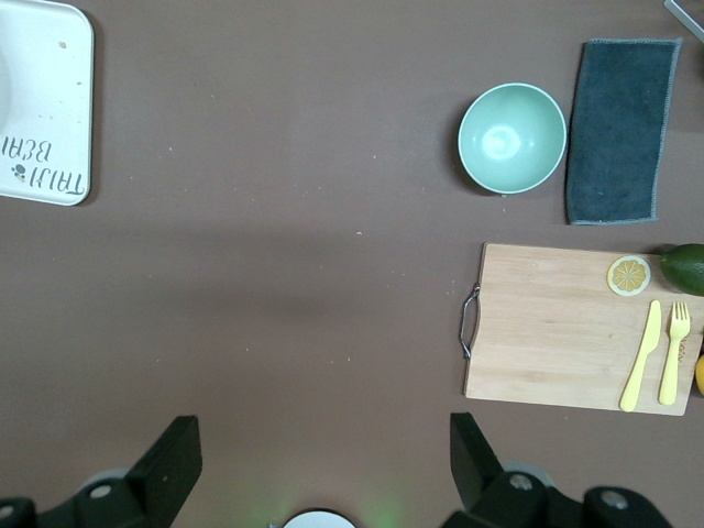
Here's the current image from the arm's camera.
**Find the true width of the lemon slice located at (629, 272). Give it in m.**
0.06 m

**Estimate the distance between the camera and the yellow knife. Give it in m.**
0.60 m

